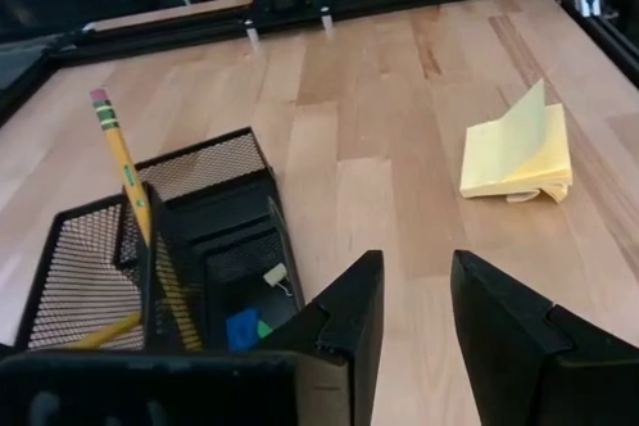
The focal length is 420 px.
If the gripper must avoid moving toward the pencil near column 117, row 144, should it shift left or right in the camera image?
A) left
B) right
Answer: B
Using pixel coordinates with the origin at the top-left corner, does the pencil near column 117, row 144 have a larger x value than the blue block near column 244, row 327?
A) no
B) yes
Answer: A
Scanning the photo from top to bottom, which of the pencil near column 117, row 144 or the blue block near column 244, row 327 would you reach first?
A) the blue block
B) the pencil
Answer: B
